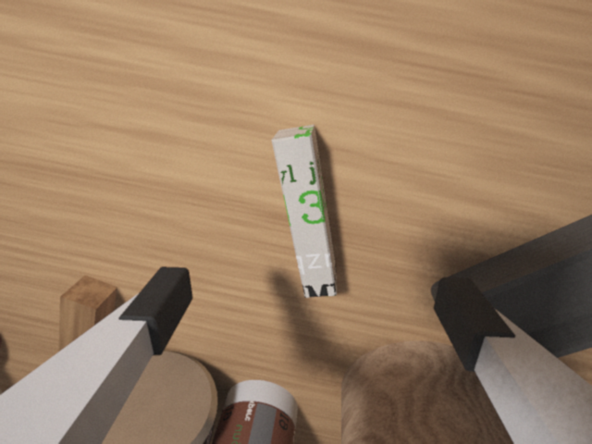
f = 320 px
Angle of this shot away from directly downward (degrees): 28
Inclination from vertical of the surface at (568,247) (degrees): 0
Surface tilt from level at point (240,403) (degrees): 89
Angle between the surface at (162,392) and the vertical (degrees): 0
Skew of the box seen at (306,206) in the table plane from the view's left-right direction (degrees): 80
